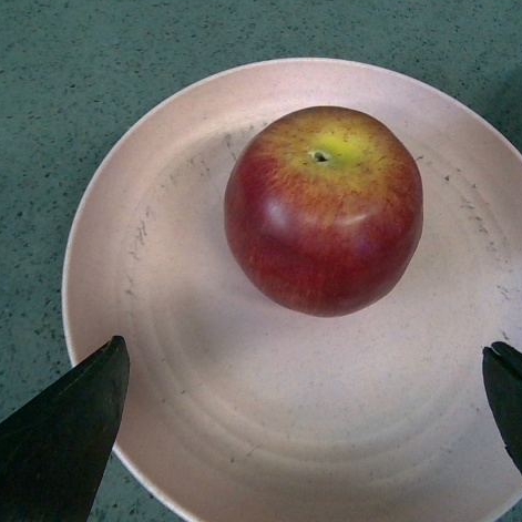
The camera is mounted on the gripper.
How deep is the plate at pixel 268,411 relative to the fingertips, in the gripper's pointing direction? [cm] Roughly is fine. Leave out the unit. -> 5
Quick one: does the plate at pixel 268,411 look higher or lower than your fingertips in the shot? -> Lower
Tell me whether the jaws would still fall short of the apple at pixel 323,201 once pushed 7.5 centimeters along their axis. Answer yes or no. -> No
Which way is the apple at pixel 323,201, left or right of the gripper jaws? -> right
